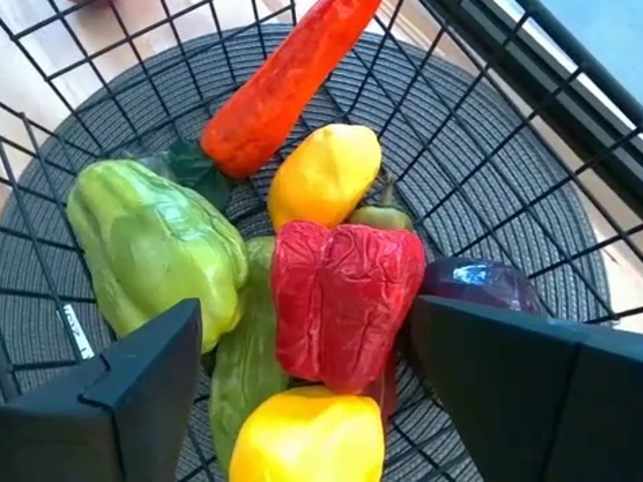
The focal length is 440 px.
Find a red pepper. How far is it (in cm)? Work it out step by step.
Position in the image: (346, 274)
Edge pixels: (331, 389), (354, 225)
Apparent size = √((354 − 331)² + (389 − 225)²) = 166 px
Actual size ≈ 6.9 cm
Depth = focal length × actual size / apparent size = 440 × 6.9 / 166 = 18.3 cm
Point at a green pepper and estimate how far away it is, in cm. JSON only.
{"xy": [162, 245], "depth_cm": 18.0}
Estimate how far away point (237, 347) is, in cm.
21.1
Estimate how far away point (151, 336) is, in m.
0.080
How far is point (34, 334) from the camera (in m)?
0.259
